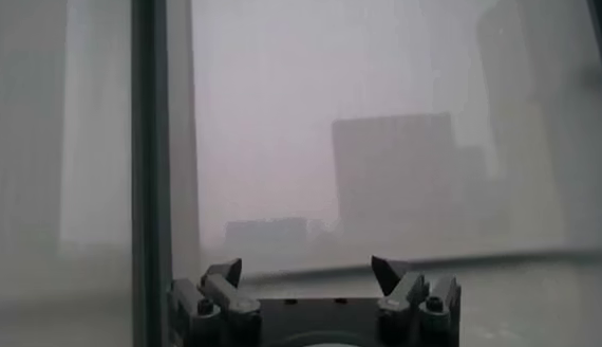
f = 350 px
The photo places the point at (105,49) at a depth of 970mm.
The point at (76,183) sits 901mm from the camera.
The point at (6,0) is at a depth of 979mm.
